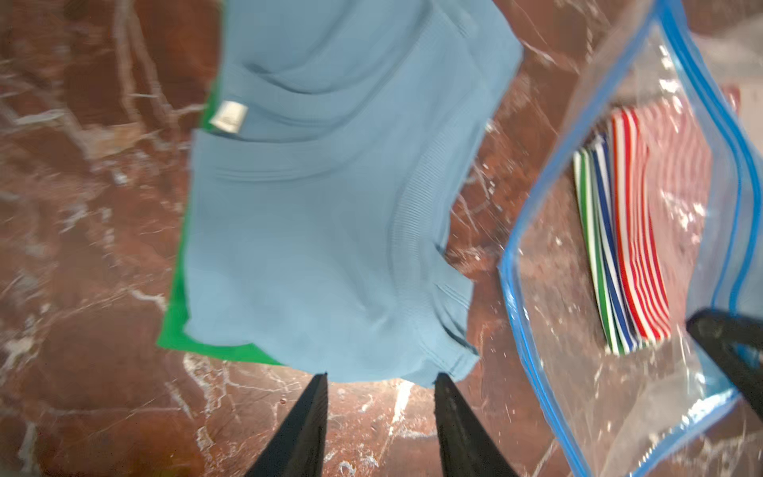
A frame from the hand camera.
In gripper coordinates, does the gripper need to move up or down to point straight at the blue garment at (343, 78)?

Move up.

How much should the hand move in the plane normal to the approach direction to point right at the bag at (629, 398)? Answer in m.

The in-plane displacement from the gripper axis to the bag at (629, 398) amounts to 0.269 m to the right and 0.187 m down.

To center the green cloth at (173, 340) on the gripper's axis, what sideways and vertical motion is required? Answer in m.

The gripper should go 0.144 m to the left and 0.056 m down.

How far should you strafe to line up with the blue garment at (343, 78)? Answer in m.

0.023 m to the left.

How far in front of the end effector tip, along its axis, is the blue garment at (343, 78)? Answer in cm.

Close to 12.6 cm.

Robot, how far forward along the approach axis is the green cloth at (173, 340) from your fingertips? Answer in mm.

Looks like 73 mm.

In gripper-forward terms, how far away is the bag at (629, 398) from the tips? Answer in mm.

Estimated 121 mm.

